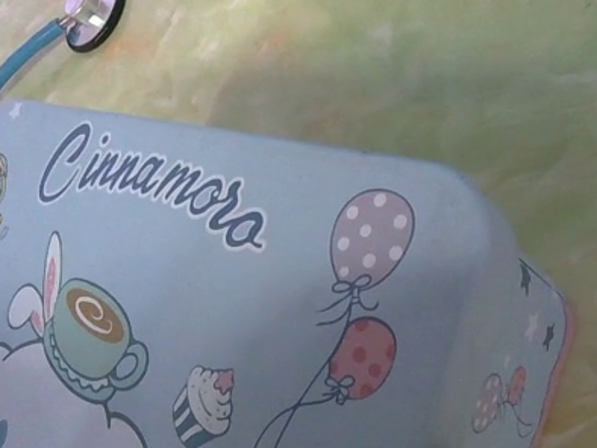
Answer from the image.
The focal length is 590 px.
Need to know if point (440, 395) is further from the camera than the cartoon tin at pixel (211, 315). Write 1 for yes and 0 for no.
0
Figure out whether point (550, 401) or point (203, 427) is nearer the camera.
Point (203, 427) sits closer.
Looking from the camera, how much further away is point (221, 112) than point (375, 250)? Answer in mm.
Roughly 153 mm.
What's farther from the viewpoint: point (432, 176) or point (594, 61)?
Point (594, 61) is the farther one.
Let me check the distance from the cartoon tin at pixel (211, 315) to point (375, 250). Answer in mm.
Approximately 36 mm.
